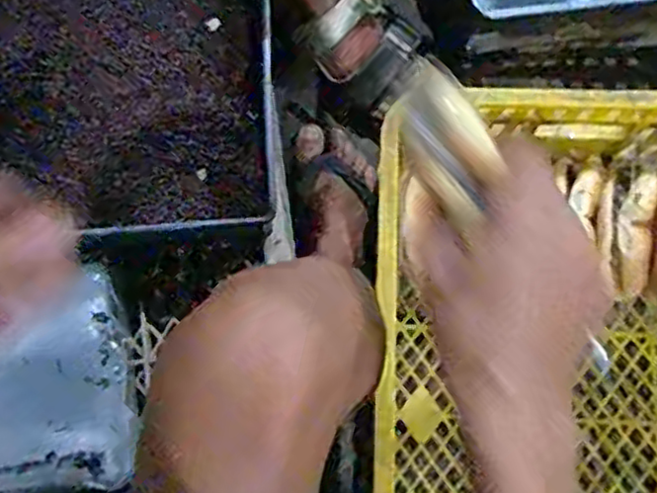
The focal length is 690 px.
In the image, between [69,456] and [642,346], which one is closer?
[69,456]

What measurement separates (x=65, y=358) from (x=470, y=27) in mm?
519

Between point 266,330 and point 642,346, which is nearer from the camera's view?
point 266,330

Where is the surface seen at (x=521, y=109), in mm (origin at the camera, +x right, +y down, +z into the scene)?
(184, -132, 677)

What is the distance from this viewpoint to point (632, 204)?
70.4cm

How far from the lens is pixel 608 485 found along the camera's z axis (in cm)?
72.9

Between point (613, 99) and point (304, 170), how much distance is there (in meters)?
0.306

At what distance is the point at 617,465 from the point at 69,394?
55.9 centimetres

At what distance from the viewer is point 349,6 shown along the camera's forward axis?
0.755 meters

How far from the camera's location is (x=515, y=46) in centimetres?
77.0

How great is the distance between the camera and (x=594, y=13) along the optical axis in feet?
2.362

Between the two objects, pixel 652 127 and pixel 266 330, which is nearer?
pixel 266 330

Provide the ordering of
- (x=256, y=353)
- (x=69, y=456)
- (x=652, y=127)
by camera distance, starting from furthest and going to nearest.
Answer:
1. (x=652, y=127)
2. (x=69, y=456)
3. (x=256, y=353)

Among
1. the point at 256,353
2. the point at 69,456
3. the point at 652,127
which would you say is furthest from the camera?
the point at 652,127

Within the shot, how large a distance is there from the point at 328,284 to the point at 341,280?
0.045 feet

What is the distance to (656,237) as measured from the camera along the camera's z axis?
729 mm

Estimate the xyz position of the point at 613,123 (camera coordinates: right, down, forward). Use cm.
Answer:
(27.8, -12.0, 69.7)

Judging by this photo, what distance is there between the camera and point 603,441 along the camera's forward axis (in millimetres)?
739

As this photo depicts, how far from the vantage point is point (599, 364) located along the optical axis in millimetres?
750

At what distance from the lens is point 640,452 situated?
0.736 meters

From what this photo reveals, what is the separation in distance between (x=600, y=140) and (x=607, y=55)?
156 millimetres

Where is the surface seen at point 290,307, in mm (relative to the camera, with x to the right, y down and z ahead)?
(-19, 30, 342)
